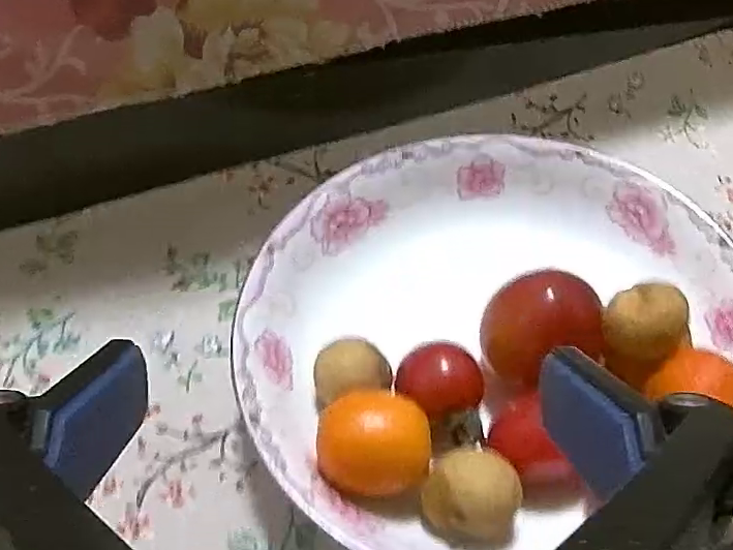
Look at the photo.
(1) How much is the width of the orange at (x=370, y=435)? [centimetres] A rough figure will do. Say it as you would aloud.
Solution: Three centimetres.
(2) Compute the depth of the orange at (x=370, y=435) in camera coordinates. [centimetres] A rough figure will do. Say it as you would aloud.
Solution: Twenty-one centimetres.
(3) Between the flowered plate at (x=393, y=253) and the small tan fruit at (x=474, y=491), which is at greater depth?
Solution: The flowered plate.
